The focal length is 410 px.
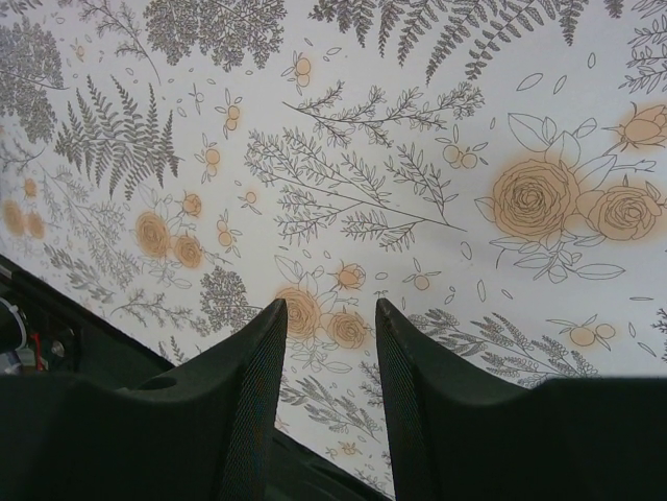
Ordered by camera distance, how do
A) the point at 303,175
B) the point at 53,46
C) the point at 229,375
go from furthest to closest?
the point at 53,46, the point at 303,175, the point at 229,375

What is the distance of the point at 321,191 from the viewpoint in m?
0.264

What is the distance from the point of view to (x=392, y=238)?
250 mm

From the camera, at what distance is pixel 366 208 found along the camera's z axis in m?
0.253

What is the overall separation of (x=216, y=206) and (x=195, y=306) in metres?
0.092

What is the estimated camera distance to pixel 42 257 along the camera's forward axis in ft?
1.412

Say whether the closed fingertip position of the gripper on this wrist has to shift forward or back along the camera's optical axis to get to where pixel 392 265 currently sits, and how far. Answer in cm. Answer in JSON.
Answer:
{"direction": "forward", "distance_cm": 10.5}

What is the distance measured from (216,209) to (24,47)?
24.7 cm

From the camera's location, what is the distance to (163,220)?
0.335 meters

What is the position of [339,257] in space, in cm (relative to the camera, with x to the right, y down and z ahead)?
(0.4, 0.1, 26.9)

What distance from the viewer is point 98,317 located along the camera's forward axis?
0.418 metres

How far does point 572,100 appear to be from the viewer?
192mm

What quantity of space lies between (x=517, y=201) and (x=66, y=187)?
0.390 meters

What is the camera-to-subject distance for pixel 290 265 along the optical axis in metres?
0.289

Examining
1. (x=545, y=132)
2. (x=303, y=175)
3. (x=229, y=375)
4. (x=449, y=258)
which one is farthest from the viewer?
(x=303, y=175)

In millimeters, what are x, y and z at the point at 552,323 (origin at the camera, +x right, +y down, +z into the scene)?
(118, 37, 220)

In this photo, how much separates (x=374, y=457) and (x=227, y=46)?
303mm

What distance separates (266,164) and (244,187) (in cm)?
2.6

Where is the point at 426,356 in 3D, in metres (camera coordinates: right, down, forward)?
(0.021, 0.022, 0.091)

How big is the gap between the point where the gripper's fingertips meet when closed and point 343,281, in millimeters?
123

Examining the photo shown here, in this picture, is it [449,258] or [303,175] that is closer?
[449,258]

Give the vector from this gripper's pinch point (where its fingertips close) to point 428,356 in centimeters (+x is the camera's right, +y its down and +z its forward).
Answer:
(2.2, 0.3, -5.8)

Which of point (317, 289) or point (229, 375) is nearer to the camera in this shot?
point (229, 375)

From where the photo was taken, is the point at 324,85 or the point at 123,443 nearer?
the point at 123,443

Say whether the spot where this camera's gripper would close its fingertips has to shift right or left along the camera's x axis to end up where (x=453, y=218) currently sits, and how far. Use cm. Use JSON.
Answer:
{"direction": "right", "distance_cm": 6.9}

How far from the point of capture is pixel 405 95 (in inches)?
8.88

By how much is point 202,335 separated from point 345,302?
0.144 m
